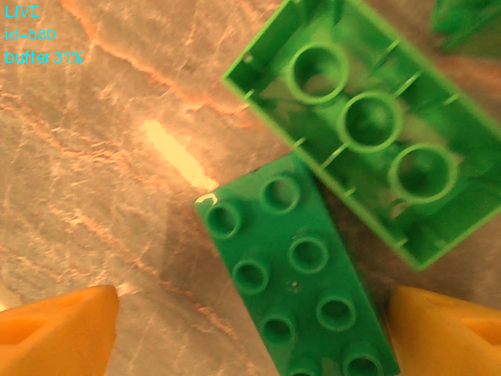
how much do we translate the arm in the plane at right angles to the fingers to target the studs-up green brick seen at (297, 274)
1.1cm right; 1.6cm up
